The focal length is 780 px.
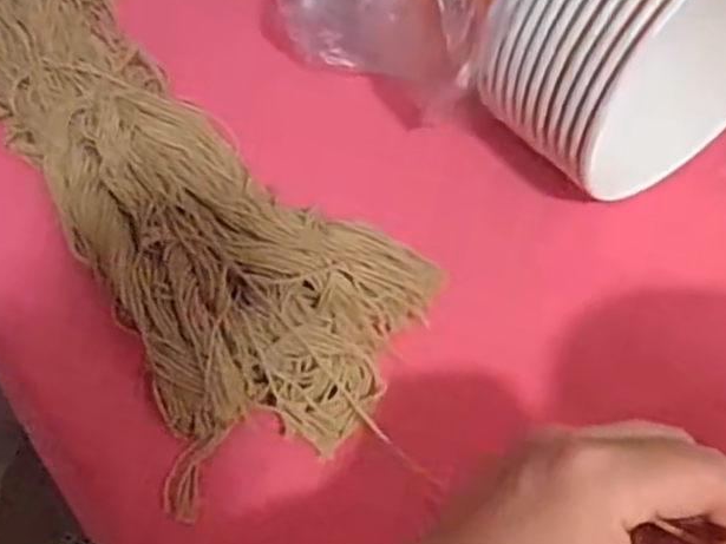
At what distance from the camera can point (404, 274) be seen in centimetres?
40.6

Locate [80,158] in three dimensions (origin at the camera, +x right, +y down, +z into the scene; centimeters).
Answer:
(-14.9, -5.9, 40.3)

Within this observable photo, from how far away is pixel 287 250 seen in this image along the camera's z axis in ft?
1.255

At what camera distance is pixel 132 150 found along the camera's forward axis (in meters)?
0.404

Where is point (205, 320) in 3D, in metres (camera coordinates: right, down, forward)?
(-0.074, 0.023, 0.355)

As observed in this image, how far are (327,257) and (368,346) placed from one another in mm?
52

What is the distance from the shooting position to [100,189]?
1.296 ft

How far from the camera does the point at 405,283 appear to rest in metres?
0.404

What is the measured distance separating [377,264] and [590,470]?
0.624ft

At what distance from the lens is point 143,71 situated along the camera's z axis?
457mm

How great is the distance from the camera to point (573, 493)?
22.7cm

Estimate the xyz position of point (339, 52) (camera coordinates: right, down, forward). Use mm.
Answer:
(-17, -132, 491)

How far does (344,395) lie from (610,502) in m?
0.149

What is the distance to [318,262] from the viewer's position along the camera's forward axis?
15.02 inches

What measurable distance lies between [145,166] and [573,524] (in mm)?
277

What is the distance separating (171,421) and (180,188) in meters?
0.122

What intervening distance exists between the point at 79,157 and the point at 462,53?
0.204 m

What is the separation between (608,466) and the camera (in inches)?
8.97
